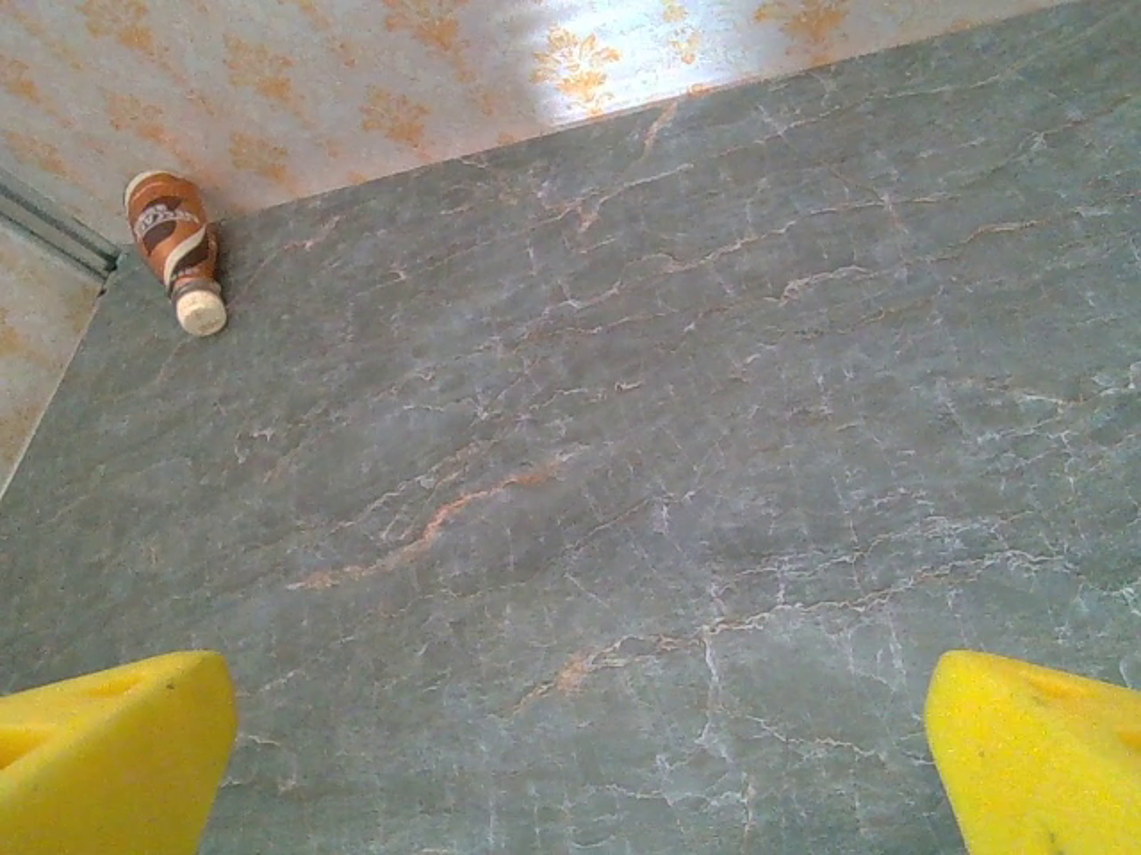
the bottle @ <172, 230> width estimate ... 5.3 cm
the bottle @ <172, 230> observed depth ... 54.2 cm
